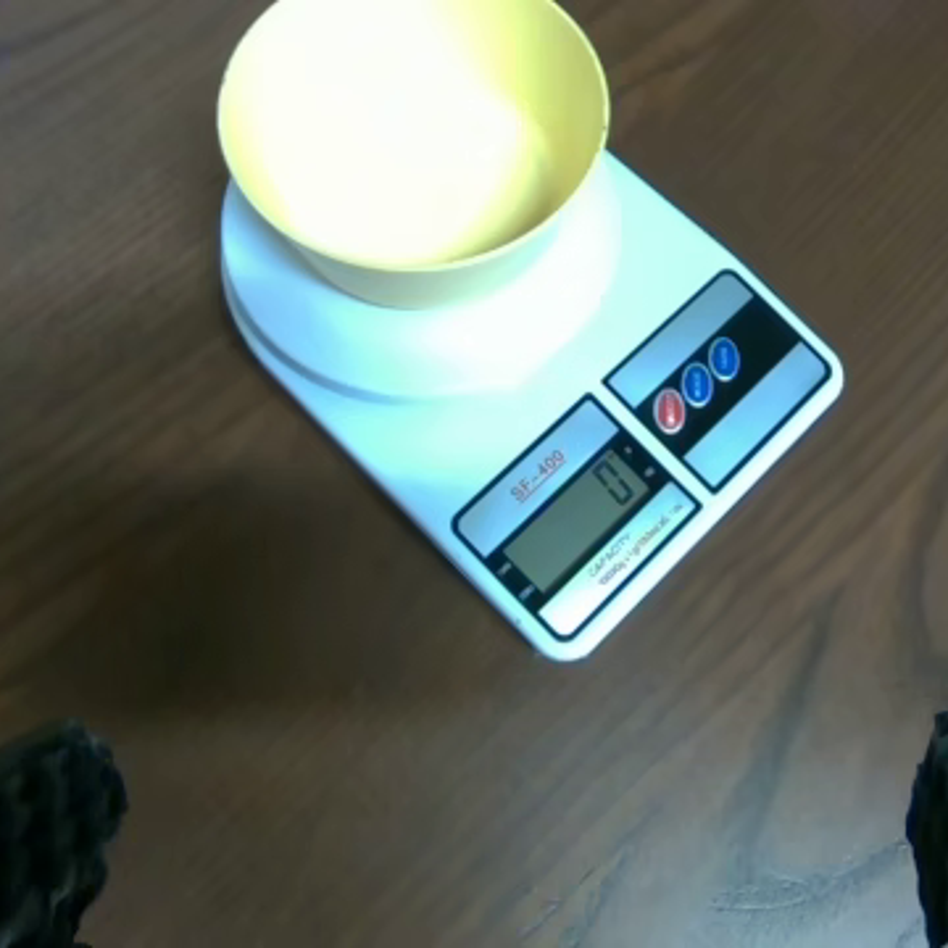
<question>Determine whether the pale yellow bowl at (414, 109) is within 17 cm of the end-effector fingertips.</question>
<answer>no</answer>
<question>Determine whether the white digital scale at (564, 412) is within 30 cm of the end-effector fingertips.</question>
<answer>yes</answer>
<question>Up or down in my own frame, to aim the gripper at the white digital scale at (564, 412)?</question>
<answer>down</answer>
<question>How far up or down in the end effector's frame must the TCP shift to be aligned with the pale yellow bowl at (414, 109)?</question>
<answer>up 5.6 cm</answer>
